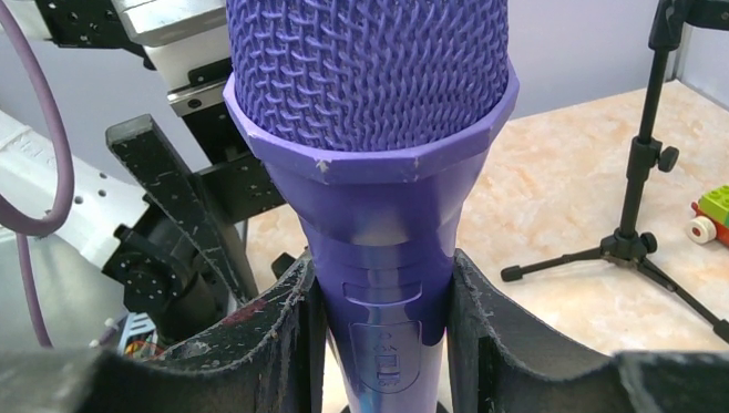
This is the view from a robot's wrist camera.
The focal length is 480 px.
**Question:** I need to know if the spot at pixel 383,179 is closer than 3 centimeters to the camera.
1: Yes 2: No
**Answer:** 2

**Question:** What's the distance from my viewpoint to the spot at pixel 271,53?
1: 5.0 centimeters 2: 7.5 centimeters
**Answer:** 2

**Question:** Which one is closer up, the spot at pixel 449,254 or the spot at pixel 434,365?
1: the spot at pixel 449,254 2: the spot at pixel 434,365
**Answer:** 1

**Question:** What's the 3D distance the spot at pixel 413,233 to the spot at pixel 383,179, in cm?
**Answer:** 1.8 centimeters

